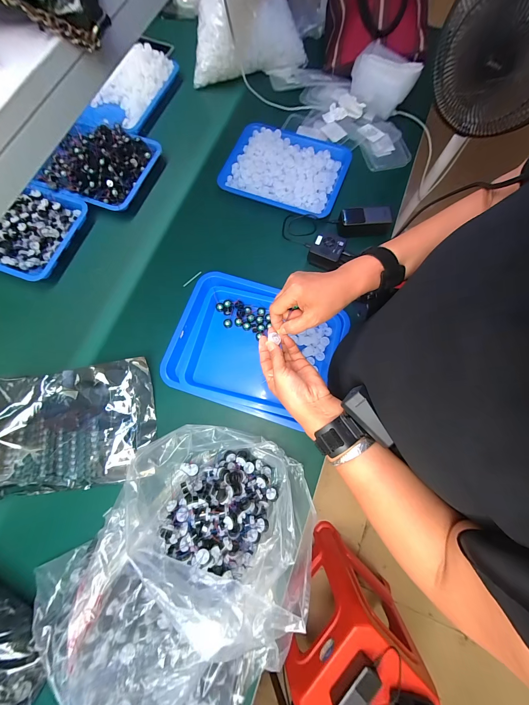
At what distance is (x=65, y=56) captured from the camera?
0.250 meters

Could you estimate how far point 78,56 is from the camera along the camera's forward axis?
10.13 inches

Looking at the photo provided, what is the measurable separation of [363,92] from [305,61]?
226mm

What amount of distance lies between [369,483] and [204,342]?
0.450 m

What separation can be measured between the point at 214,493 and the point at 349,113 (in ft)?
3.492

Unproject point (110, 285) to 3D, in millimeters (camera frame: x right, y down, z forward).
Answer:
(-446, -194, 730)

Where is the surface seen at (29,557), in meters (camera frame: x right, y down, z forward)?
(-0.520, 0.454, 0.558)

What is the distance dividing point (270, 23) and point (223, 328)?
842 mm

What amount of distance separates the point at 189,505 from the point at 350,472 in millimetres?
321

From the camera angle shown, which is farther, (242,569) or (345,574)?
(345,574)

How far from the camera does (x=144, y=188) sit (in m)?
0.723

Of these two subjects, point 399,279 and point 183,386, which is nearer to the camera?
point 399,279

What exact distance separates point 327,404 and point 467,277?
0.198m

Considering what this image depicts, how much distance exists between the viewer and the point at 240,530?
455mm

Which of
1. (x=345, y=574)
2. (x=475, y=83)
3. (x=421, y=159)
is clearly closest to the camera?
(x=475, y=83)

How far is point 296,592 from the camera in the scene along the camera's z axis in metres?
0.407

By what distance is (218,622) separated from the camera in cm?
34.1

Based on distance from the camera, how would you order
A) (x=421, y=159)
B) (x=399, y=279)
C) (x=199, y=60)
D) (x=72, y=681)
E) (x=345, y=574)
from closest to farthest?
(x=399, y=279) < (x=72, y=681) < (x=199, y=60) < (x=421, y=159) < (x=345, y=574)

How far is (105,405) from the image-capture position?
0.558 m

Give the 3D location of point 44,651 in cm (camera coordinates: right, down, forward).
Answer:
(-37.9, 51.4, 43.2)

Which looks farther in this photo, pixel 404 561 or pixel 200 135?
pixel 200 135

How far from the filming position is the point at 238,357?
0.605m

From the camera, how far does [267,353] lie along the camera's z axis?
40.3 centimetres
